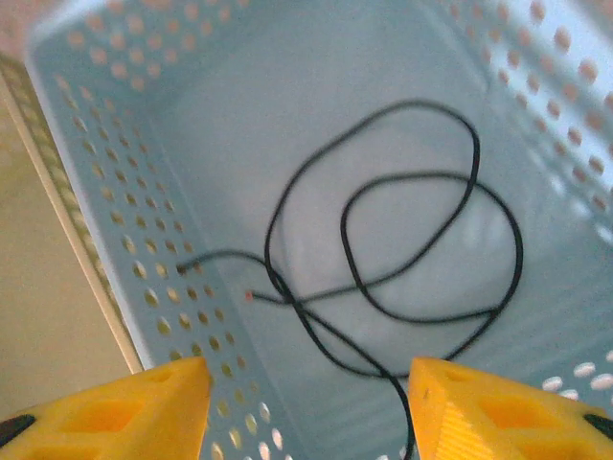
Along the viewing direction, how far away is the blue basket at (124,192)? (Unit: inches) Answer in a sentence. If something is missing from the image, reply "unknown".
Answer: In this image, the depth of the blue basket at (124,192) is roughly 7.9 inches.
Is it the surface at (2,318) or the surface at (112,95) that's closer to the camera? Answer in a sentence.
Answer: Between the surface at (2,318) and the surface at (112,95), the one more in the foreground is the surface at (112,95).
